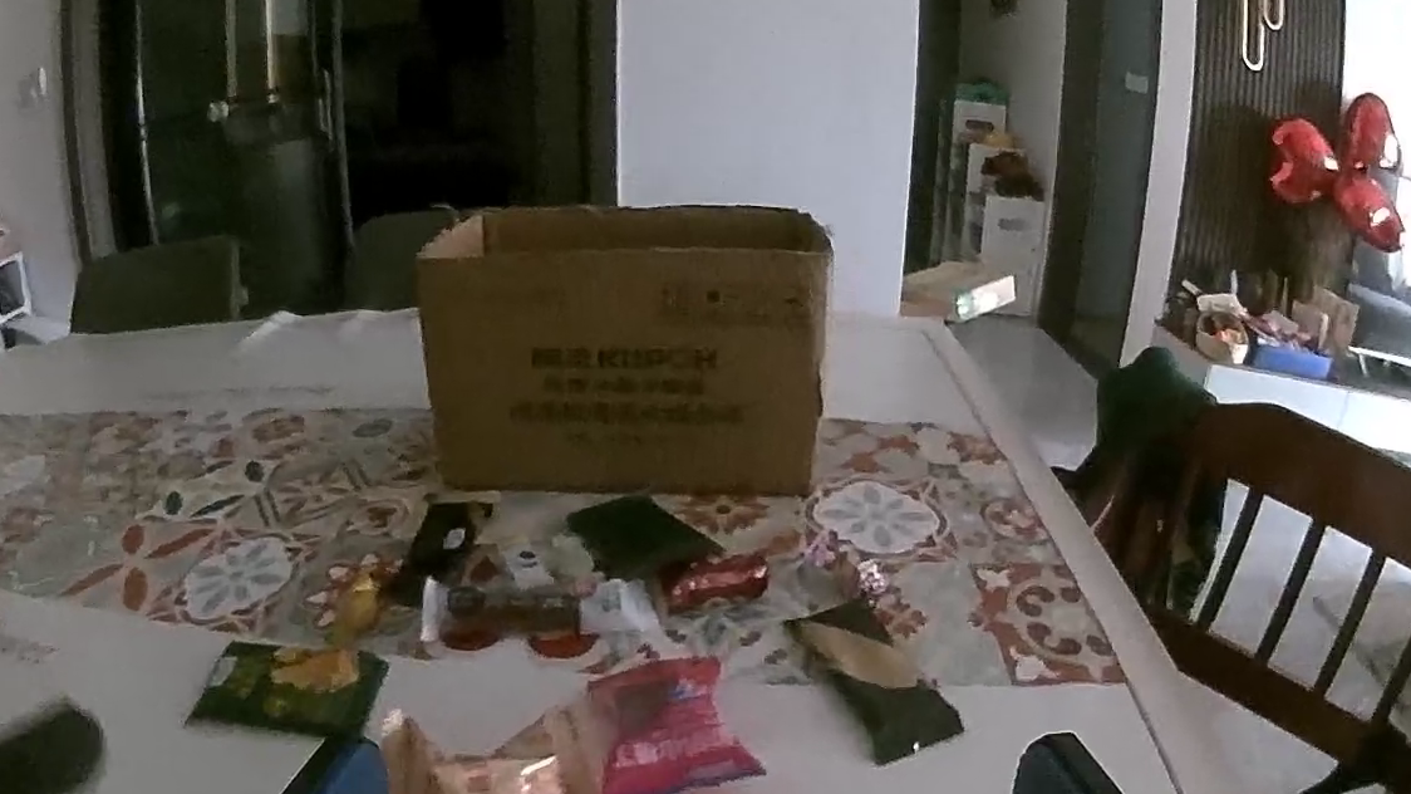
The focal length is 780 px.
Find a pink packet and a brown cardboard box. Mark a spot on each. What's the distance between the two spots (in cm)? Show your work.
Pink packet: at (673, 731), depth ≈ 27.5 cm
Brown cardboard box: at (629, 348), depth ≈ 41.9 cm
Offset across the image ≈ 17.2 cm
Depth offset = 41.9 - 27.5 = 14.4 cm
Total distance = sqrt(offset across the image^2 + depth offset^2) = sqrt(17.2^2 + 14.4^2) = 22.4 cm
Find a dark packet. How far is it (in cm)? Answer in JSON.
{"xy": [880, 687], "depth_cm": 31.0}
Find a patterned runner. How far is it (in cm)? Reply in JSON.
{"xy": [127, 499], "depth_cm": 46.2}
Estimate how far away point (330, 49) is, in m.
1.42
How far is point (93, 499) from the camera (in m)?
0.46
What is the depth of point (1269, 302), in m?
2.01
